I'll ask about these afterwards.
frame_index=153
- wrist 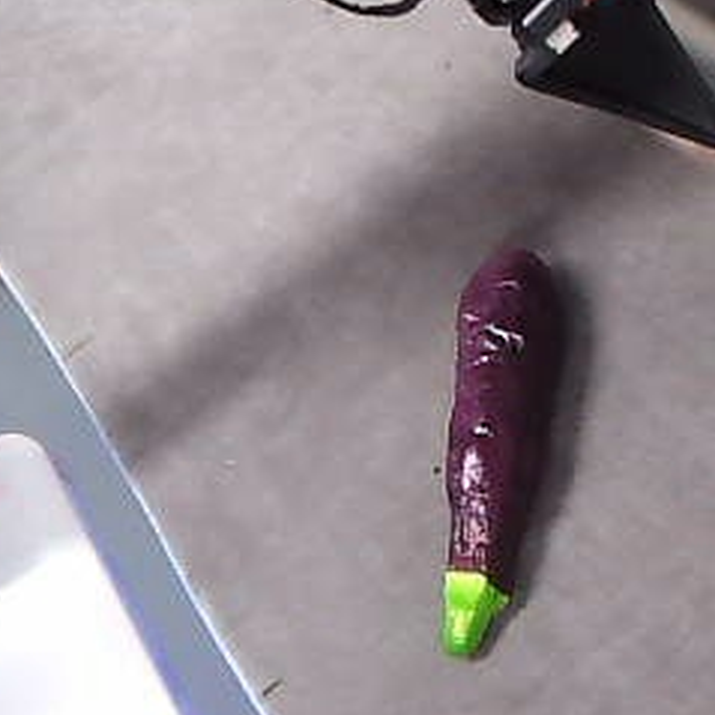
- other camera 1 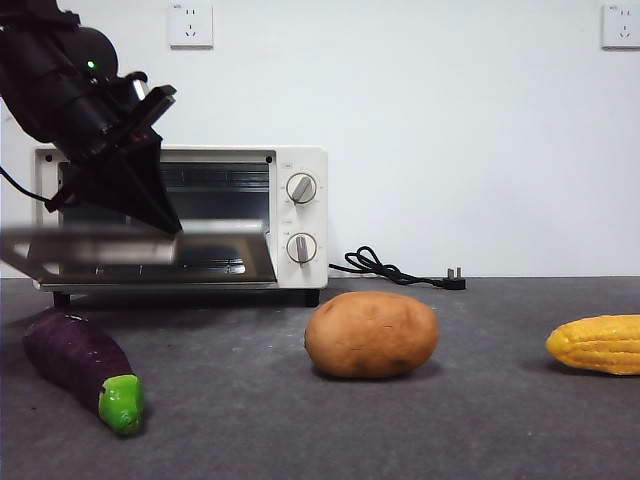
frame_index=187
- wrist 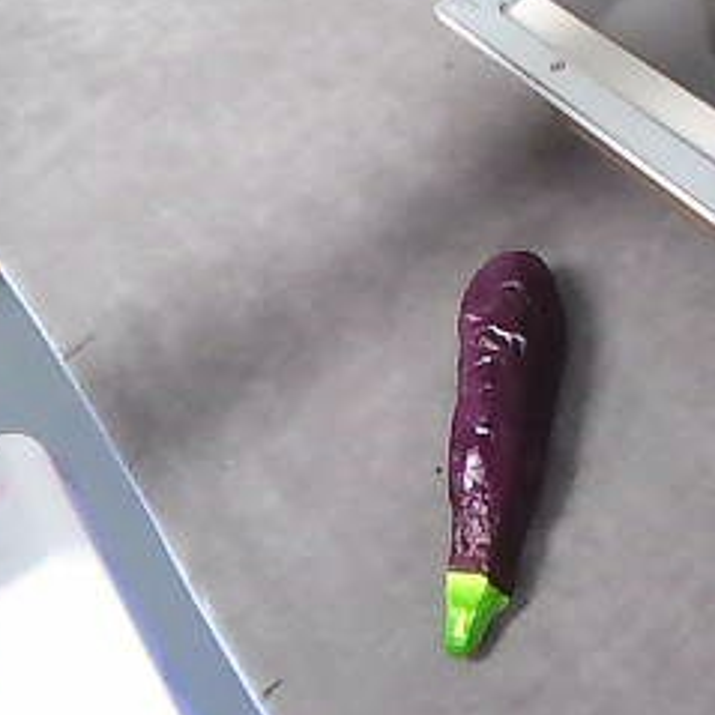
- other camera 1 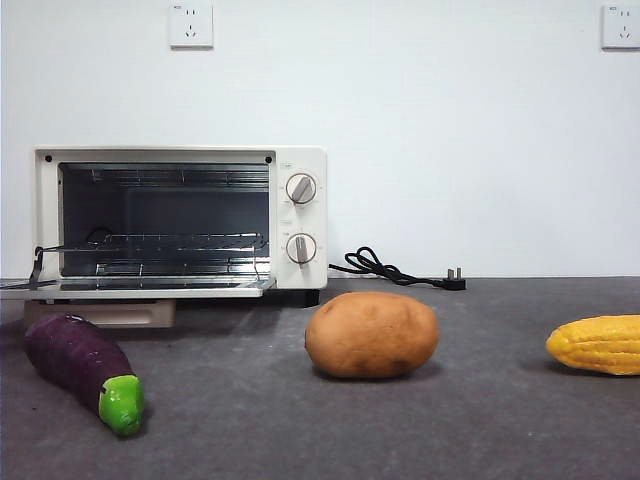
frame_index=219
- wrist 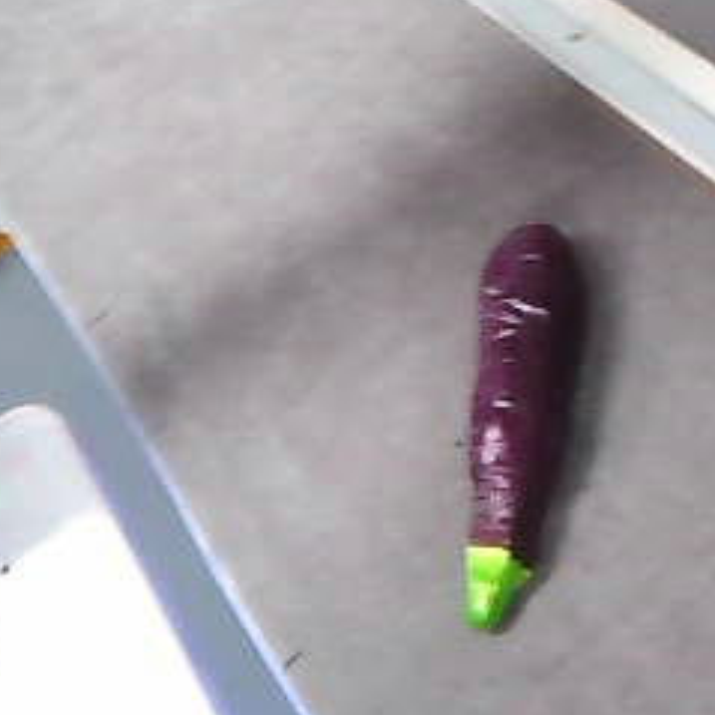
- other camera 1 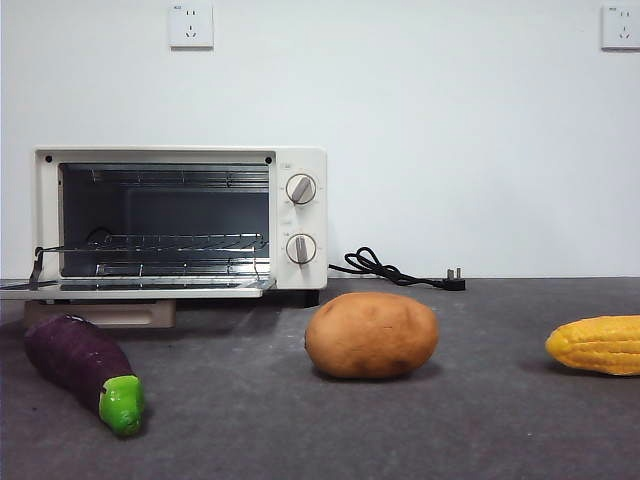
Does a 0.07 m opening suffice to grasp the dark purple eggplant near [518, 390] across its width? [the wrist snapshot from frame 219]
yes
